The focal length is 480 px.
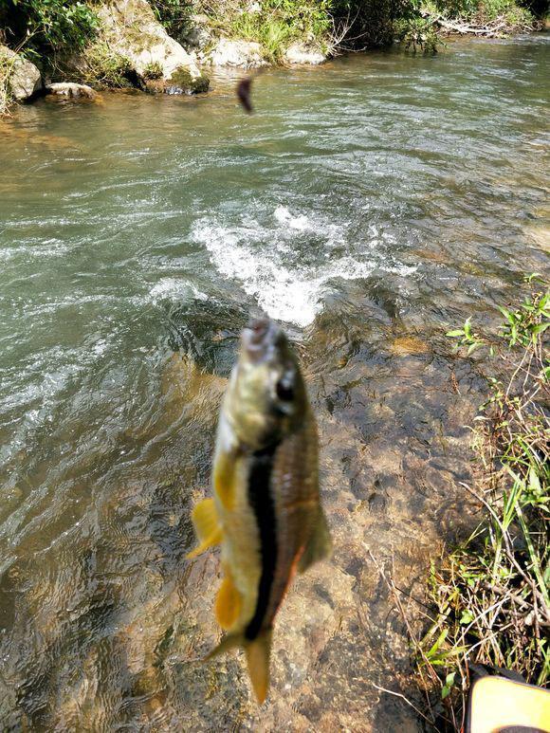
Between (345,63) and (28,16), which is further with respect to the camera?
(345,63)

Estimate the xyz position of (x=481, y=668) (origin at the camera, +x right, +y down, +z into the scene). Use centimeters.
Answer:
(98, 144, 230)

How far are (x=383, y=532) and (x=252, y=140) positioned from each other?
28.6 feet

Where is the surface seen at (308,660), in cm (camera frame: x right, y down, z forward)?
(18, 153, 252)

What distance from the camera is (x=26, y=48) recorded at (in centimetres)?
1144

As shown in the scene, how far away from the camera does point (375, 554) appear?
9.77 ft

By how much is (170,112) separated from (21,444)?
1006 cm

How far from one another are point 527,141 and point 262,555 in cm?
1103

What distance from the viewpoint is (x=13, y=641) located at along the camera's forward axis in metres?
2.59

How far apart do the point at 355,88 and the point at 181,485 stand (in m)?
13.6

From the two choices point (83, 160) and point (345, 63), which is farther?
point (345, 63)

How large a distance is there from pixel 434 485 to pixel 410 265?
316 cm

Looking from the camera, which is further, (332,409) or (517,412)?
(332,409)

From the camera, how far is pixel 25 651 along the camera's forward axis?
255 cm

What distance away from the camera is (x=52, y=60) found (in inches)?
478

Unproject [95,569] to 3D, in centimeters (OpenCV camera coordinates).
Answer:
(-107, 121, 289)

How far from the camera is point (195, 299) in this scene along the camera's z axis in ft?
17.0

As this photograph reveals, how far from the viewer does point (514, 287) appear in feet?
17.6

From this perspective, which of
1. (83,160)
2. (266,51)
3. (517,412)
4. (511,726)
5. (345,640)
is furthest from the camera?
(266,51)

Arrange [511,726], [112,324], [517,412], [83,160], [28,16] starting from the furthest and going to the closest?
[28,16] → [83,160] → [112,324] → [517,412] → [511,726]

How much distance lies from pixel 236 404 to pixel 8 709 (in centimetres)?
241

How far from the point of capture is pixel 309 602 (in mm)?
2746

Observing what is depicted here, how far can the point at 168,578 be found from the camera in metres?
2.84
